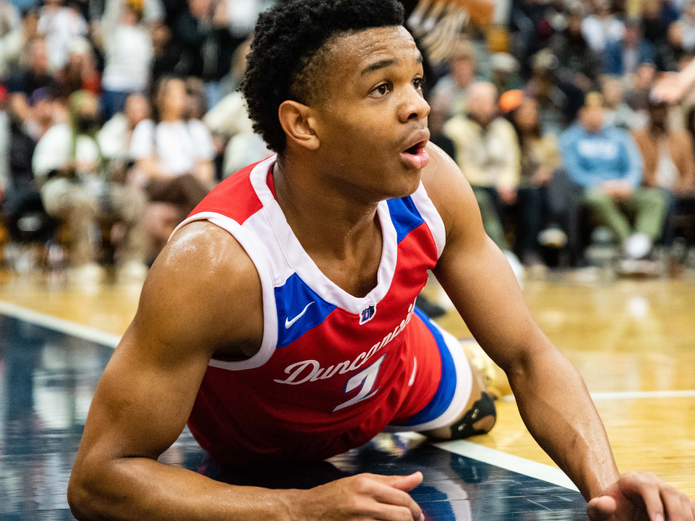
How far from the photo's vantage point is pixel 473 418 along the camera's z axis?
2.94m

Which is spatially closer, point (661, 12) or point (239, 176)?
point (239, 176)

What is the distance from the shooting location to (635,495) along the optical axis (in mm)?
1810

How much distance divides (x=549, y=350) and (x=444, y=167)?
0.46m

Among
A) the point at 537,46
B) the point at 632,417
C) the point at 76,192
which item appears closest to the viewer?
the point at 632,417

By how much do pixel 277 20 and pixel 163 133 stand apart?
293 inches

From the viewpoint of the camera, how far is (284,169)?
2.17m

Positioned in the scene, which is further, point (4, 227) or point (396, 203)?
point (4, 227)

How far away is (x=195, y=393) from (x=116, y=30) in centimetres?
944

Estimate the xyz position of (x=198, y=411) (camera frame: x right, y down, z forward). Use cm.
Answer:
(-35, 35, 242)

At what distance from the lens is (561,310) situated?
6590mm

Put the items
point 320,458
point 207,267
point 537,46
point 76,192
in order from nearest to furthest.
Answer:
point 207,267, point 320,458, point 76,192, point 537,46

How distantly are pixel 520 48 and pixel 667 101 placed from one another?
4512 millimetres

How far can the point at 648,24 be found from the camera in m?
12.5

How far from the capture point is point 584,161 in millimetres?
10034

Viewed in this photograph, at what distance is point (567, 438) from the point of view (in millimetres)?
2062

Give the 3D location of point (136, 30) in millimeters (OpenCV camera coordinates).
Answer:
(-2208, -2409, 10761)

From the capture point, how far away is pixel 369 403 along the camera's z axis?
2460 millimetres

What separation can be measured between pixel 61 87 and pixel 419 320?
7.94 m

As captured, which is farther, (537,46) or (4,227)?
(537,46)

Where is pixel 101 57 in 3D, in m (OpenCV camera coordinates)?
(-2.66, -2.20, 11.12)

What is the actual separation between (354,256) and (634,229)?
8367 millimetres

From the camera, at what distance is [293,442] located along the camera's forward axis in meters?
2.46
